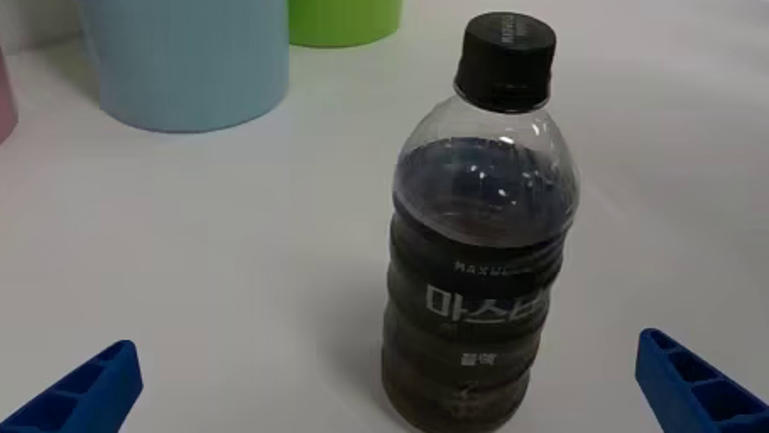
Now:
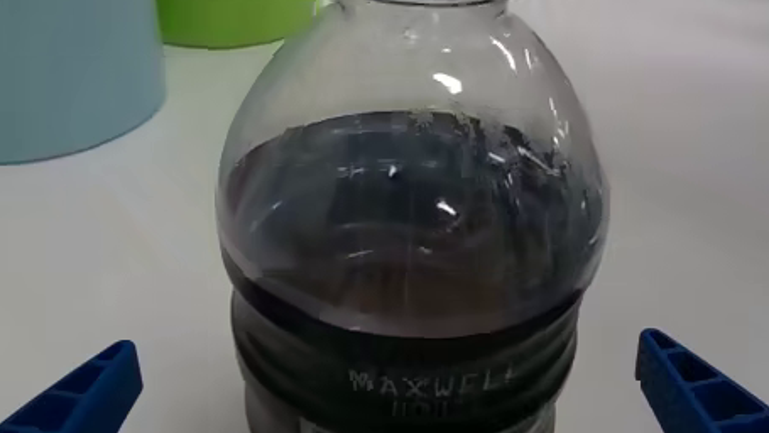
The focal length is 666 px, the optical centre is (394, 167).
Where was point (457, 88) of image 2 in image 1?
[512, 143]
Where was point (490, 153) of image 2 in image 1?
[523, 172]
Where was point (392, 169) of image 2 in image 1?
[481, 175]
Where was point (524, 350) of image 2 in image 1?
[532, 259]
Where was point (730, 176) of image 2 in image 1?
[711, 180]
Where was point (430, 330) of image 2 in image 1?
[492, 244]
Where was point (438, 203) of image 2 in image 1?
[499, 191]
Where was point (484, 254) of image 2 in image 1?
[517, 214]
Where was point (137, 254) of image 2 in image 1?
[283, 203]
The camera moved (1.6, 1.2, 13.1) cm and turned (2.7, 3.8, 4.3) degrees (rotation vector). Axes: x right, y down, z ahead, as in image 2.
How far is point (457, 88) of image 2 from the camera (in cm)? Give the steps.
Same point in image 1: (512, 143)
Lens distortion: small
Without the rotation = (512, 143) rotated by (-2.7, -3.8, -4.3) degrees = (466, 167)
Parallax in y = 167 − 88 = 79 px
Pixels from centre = 167 − 167 = 0 px
Depth = (focal length × move down − pixels from centre × move ahead) / parallax = (666 × 1.2 − 0 × 13.1) / 79 = (799.2 − 0) / 79 = 799.2 / 79 = 10.1 cm
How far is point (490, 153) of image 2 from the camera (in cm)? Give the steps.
Same point in image 1: (523, 172)
Lens distortion: small
Without the rotation = (523, 172) rotated by (-2.7, -3.8, -4.3) degrees = (479, 195)
Parallax in y = 195 − 153 = 42 px
Pixels from centre = 195 − 167 = 28 px
Depth = (focal length × move down − pixels from centre × move ahead) / parallax = (666 × 1.2 − 28 × 13.1) / 42 = (799.2 − 366.8) / 42 = 432.4 / 42 = 10.3 cm
